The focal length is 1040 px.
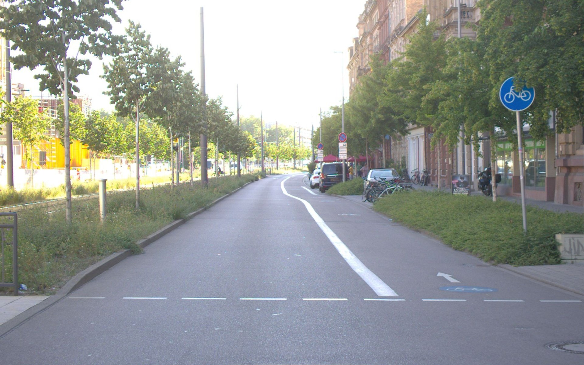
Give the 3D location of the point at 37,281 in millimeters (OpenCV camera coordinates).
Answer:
(-3194, 1291, 13170)

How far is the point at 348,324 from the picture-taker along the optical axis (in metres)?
10.4

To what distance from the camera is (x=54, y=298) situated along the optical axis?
40.1 feet

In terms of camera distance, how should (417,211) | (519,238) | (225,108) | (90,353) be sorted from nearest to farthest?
1. (90,353)
2. (519,238)
3. (417,211)
4. (225,108)

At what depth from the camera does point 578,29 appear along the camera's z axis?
55.9ft

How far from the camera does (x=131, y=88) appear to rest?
94.5 feet

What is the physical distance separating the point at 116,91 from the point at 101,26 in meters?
9.93

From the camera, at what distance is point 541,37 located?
801 inches

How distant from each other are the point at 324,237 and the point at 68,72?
781cm

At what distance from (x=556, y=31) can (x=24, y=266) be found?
10.4 meters

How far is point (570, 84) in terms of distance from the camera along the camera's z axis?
1716cm

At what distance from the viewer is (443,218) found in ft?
86.6

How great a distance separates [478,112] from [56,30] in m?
13.6

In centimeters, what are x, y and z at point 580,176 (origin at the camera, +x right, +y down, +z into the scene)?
(1005, -8, 3612)

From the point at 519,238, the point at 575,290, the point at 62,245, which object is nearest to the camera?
the point at 575,290

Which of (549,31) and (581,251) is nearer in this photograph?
(581,251)

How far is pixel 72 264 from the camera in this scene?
1572 centimetres

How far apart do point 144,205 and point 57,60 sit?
10.3m

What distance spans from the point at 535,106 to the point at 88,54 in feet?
26.1

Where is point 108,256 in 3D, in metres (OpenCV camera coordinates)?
(-2.98, 1.27, 17.13)

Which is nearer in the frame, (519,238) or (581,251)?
(581,251)

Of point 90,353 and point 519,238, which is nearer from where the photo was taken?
point 90,353

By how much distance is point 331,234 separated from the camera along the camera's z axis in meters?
25.8
